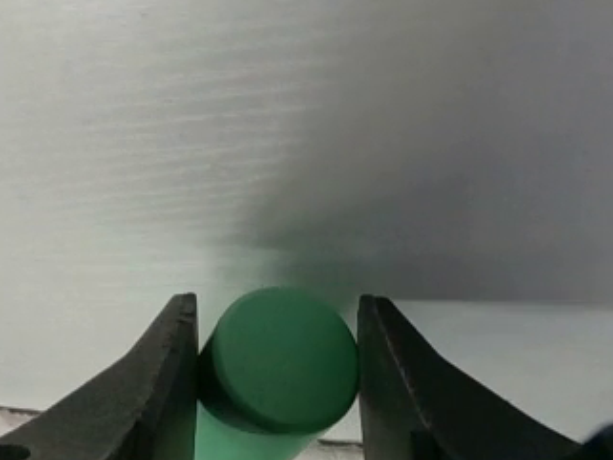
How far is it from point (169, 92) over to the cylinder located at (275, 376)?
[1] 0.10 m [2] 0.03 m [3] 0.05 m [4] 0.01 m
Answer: 3
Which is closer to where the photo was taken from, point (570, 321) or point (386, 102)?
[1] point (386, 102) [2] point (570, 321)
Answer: 1
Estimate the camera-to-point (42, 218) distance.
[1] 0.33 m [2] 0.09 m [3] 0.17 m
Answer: 3
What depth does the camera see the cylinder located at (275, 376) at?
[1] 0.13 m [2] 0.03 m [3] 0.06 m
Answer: 1
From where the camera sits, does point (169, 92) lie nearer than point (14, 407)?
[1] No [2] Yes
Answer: 2
